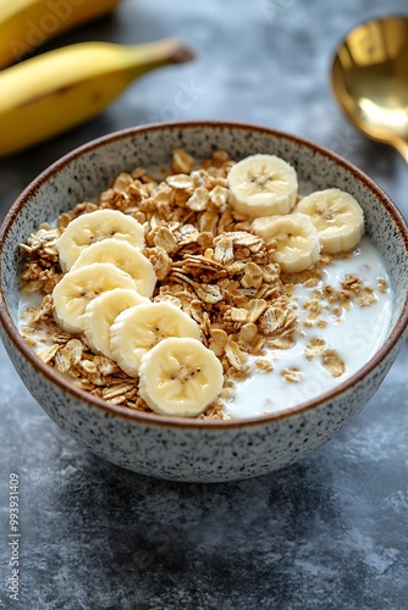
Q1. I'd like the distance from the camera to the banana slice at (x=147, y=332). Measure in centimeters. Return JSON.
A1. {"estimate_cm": 54.8}

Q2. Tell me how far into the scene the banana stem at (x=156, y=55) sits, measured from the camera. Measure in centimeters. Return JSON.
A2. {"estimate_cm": 74.9}

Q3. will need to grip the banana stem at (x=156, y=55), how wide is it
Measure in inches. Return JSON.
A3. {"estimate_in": 0.5}

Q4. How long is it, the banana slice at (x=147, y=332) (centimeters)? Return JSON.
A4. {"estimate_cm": 3.0}

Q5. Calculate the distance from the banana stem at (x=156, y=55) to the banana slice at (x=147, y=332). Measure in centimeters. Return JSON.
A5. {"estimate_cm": 24.2}

